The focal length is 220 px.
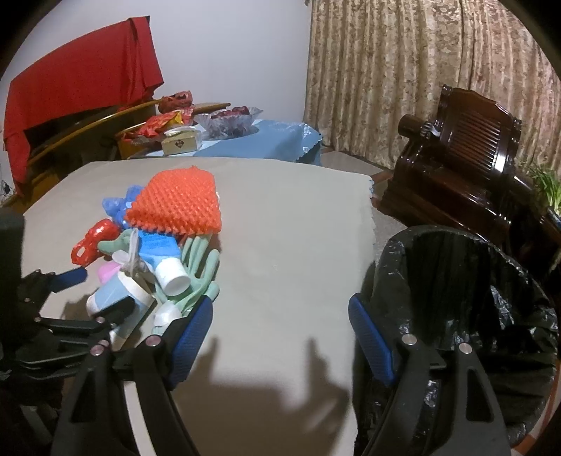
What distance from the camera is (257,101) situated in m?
1.852

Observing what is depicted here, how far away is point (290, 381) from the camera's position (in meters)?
0.149

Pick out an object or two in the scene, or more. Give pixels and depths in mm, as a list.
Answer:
- black-lined bin (456, 288): 262 mm

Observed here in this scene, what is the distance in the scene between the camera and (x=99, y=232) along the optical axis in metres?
0.234

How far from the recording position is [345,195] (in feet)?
1.244

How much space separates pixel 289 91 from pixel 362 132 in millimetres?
929

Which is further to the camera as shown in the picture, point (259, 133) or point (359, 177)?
point (259, 133)

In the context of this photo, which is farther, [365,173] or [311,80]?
[311,80]

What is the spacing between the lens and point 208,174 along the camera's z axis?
0.953 ft

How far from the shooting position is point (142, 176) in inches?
18.71

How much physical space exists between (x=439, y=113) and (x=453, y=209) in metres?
0.846

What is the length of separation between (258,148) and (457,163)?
1.443 metres

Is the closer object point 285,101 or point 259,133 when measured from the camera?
point 259,133

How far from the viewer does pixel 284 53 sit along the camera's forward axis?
5.436 ft

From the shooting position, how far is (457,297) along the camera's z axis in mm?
263

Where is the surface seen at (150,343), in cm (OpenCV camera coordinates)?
(-4.9, 3.9, 6.3)

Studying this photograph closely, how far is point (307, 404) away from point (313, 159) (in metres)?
1.036

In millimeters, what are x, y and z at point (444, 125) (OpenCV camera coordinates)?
(1190, -826, 1068)
